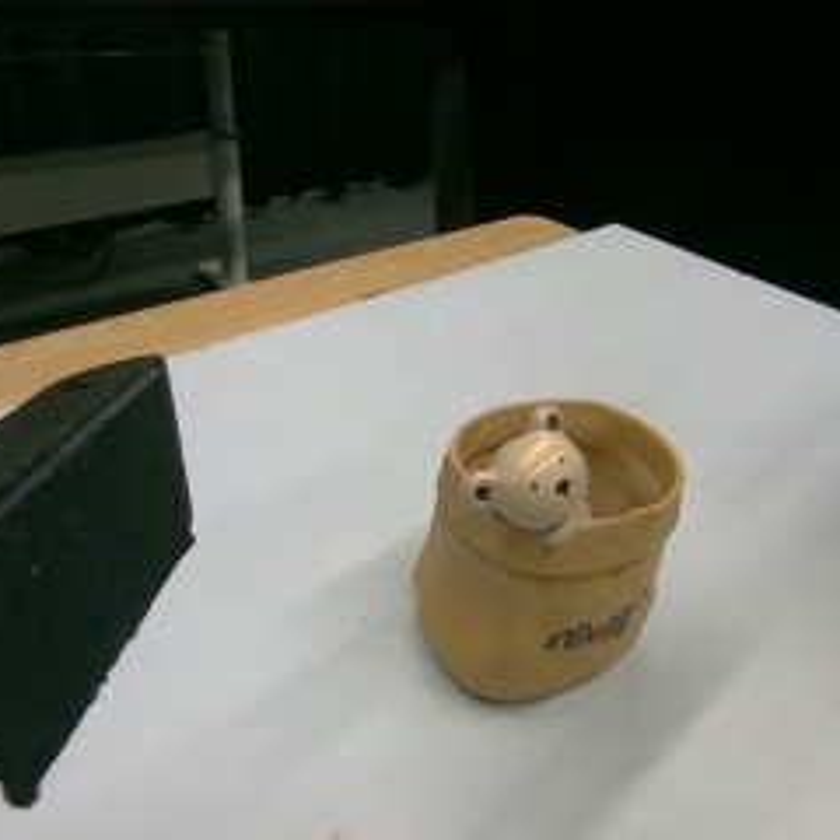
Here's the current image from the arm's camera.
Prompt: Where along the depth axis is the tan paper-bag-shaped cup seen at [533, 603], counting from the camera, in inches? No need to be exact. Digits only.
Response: 9

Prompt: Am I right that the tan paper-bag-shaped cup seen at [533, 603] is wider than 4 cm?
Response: yes

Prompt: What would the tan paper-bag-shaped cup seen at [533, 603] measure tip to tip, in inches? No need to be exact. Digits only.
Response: 4

